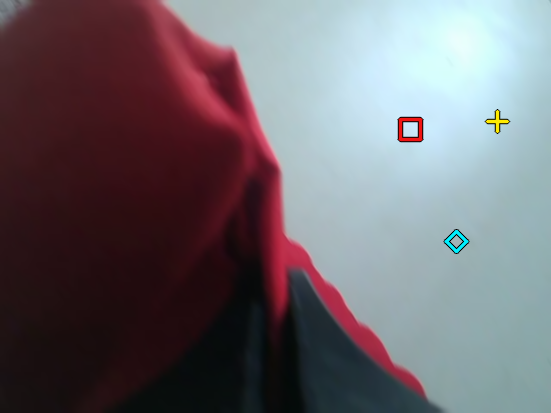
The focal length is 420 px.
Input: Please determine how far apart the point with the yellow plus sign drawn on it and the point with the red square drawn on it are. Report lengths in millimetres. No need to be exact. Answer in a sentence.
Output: Measured in 3D, the distance from the point with the yellow plus sign drawn on it to the point with the red square drawn on it is 91 millimetres.
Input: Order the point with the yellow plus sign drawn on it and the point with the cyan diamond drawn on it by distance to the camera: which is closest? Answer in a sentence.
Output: For the point with the yellow plus sign drawn on it versus the point with the cyan diamond drawn on it, closer to the camera is the point with the cyan diamond drawn on it.
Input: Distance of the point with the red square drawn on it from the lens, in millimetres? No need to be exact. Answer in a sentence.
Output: The depth of the point with the red square drawn on it is 360 millimetres.
